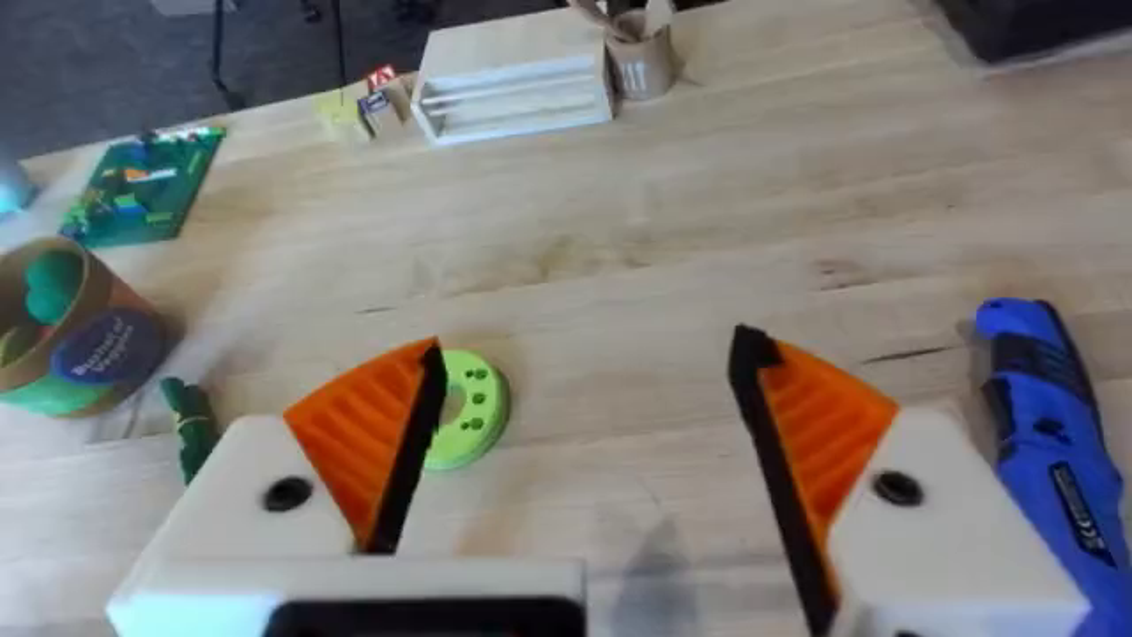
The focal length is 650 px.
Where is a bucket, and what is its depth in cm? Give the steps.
Pixel: (76, 363)
Edge pixels: (83, 248), (83, 416)
Apparent size = 416 - 248 = 168 px
Physical size ≈ 14.2 cm
Depth = focal length * physical size / apparent size = 650 * 14.2 / 168 = 54.9 cm
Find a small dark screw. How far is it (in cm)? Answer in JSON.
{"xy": [292, 489], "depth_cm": 11.7}
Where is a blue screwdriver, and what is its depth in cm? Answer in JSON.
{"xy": [1058, 475], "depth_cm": 34.7}
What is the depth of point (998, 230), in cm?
47.0
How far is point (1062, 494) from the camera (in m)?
0.341
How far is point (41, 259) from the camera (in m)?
0.518
